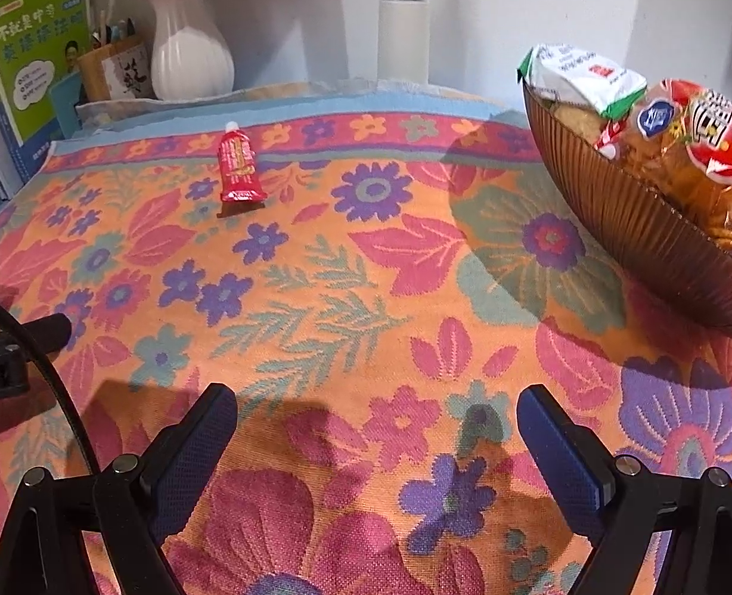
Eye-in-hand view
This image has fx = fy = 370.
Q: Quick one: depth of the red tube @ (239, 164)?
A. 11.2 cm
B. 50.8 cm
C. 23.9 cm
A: C.
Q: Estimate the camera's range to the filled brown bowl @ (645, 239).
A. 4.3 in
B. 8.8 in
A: A.
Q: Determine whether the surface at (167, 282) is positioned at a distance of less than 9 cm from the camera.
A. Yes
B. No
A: B.
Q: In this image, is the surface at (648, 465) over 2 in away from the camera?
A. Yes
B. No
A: A.
